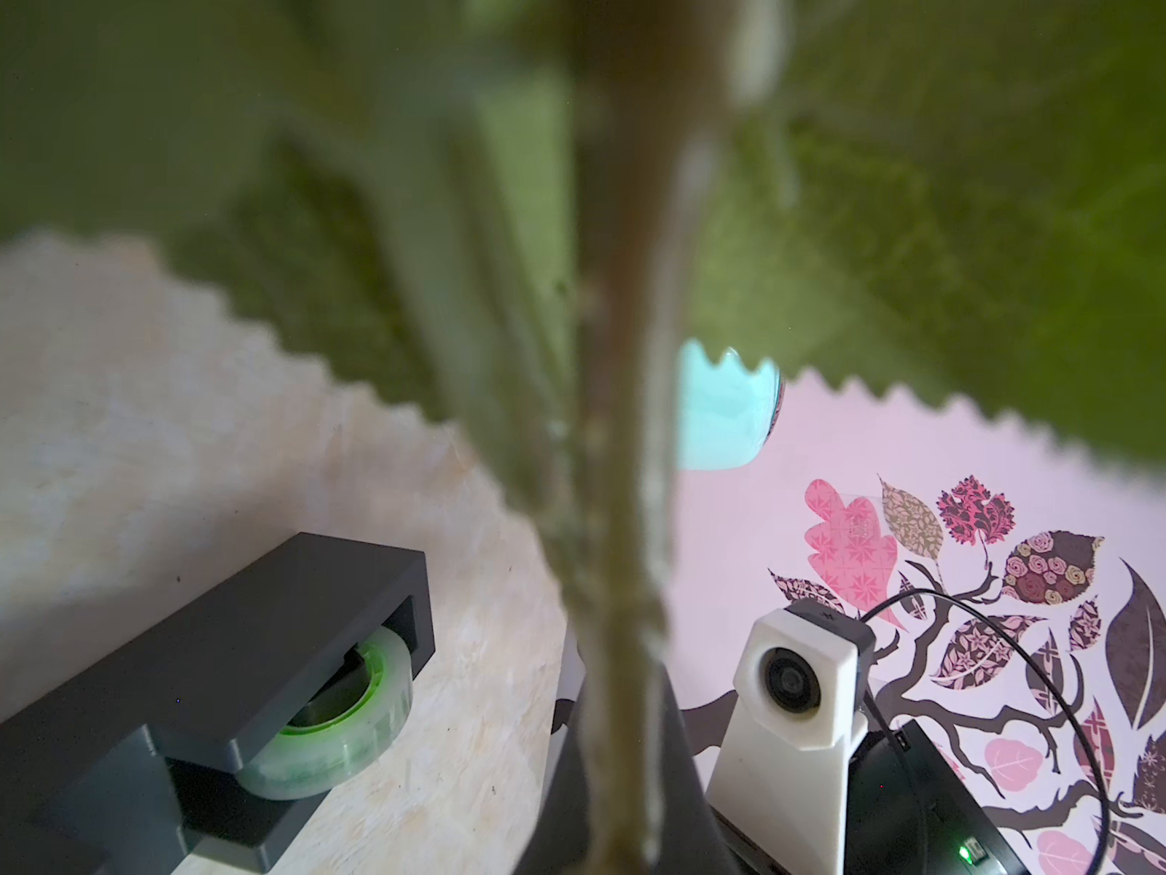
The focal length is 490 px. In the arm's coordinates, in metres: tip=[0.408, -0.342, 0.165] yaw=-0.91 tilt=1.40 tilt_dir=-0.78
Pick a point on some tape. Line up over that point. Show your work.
Tape: pixel (312, 757)
Going straight down, the gripper lands at: (35, 610)
Error right in the image ~ 0.005 m
Error up in the image ~ -0.039 m
Image right, in the arm's axes = (cos(yaw), sin(yaw)) = (cos(-0.91), sin(-0.91)) = (0.614, -0.790)
Image up, in the arm's axes = (-sin(yaw), cos(yaw)) = (0.790, 0.614)
Move = error right * image right + error up * image up = 0.005 * (0.614, -0.790) + (-0.039) * (0.790, 0.614) = (-0.028, -0.028) m
Target = tip + move = (0.408, -0.342) + (-0.028, -0.028) = (0.380, -0.370) m
Distance to move = sqrt((-0.028)**2 + (-0.028)**2) = 0.040 m
Lined up to begin with (within 0.02 m)? 0.040 >= 0.02, so no
